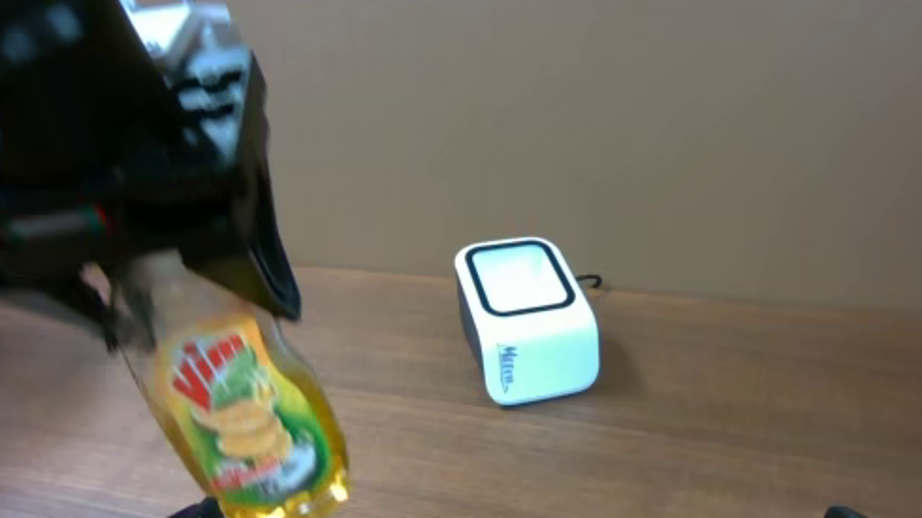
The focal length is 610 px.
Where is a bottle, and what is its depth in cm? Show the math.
Location: (228, 385)
Endpoints: (165, 429), (292, 350)
Size in pixels = sqrt((292 - 165)**2 + (429 - 350)**2) = 150 px
Physical size ~ 5.4 cm
Depth = focal length * physical size / size in pixels = 610 * 5.4 / 150 = 22.0 cm
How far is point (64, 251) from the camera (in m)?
0.170
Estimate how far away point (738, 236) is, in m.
0.585
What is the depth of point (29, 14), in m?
0.135
